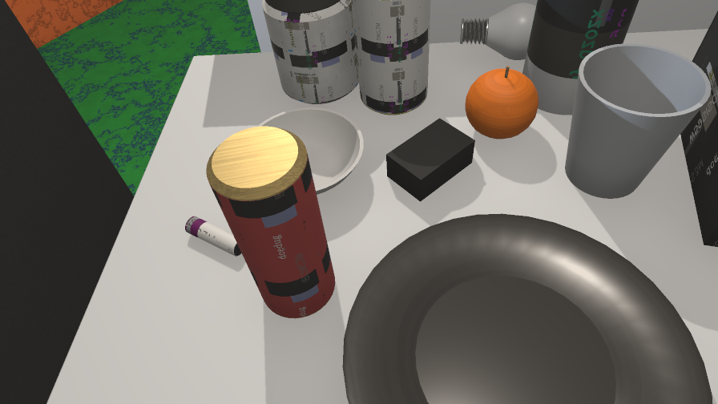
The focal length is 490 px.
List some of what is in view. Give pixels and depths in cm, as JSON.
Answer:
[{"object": "cup", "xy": [623, 135], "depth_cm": 32.7}, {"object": "can", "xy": [275, 217], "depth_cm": 25.3}, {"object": "bulb", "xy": [502, 30], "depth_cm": 47.8}, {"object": "block", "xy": [429, 159], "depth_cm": 39.2}]

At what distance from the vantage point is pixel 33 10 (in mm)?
2153

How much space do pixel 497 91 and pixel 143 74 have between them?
6.432 feet

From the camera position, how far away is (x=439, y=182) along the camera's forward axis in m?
0.402

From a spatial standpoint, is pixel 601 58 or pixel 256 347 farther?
pixel 601 58

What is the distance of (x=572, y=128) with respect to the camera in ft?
1.212

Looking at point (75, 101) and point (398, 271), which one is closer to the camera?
point (398, 271)

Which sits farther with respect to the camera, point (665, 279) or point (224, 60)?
point (224, 60)

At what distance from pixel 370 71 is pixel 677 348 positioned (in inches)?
12.03

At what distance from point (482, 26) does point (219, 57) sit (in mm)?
288

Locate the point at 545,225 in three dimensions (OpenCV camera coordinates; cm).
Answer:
(13.4, 1.7, 35.3)

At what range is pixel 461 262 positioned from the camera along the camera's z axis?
348mm

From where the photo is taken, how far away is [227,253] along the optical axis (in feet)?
1.248

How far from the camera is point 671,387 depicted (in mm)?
280

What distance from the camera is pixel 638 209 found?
0.377 metres

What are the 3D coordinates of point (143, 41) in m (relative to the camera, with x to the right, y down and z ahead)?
(-0.961, -0.717, 2.197)

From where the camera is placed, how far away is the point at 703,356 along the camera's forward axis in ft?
0.992

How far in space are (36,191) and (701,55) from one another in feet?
2.241
